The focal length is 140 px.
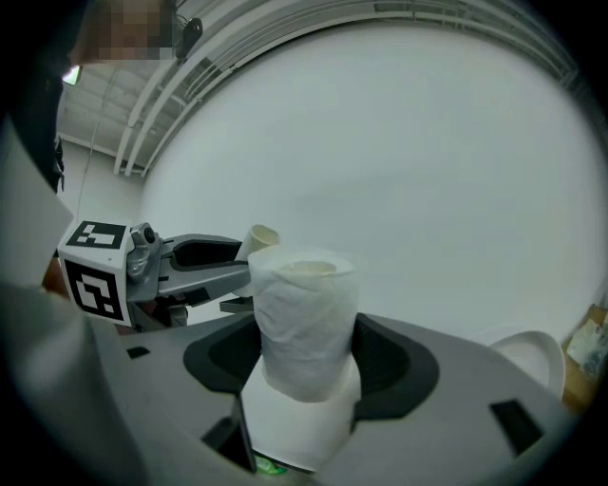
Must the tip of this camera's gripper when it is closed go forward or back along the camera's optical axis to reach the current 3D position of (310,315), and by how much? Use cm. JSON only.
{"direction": "back", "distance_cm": 4.3}

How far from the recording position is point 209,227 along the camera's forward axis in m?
0.44

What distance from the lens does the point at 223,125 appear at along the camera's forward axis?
522 millimetres

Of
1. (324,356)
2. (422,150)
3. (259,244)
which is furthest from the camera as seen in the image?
(422,150)

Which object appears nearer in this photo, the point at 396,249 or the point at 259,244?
the point at 259,244

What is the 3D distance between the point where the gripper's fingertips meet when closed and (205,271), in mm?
95

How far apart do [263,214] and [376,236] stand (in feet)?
0.88

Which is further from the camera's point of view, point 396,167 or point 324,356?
point 396,167

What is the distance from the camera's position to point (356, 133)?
11.15 inches

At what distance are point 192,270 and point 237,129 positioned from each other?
2.062 ft

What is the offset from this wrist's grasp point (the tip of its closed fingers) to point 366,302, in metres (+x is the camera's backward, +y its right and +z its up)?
(-0.140, 0.119, -0.058)

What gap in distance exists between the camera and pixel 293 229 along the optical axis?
1.043 ft

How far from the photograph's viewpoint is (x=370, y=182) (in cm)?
26.3

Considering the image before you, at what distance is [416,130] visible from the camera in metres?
0.23

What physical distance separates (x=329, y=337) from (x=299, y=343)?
16mm

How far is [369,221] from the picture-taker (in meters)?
0.26

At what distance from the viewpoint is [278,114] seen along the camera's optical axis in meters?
0.39

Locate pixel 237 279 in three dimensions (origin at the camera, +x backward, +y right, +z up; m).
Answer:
(-0.134, -0.069, -0.037)

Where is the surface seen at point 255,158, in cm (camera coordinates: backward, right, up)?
(-39.4, -15.8, 26.3)

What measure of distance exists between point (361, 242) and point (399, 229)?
0.07m

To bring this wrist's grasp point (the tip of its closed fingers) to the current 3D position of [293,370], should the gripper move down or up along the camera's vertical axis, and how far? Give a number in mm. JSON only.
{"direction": "down", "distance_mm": 24}

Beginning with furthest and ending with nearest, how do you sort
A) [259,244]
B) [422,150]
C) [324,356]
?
[422,150], [259,244], [324,356]

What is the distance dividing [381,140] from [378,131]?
1.14 inches

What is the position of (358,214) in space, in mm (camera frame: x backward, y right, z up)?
(-267, 102, 54)

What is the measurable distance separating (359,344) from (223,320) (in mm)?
79

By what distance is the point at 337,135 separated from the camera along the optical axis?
0.30 m

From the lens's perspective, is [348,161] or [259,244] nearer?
[259,244]
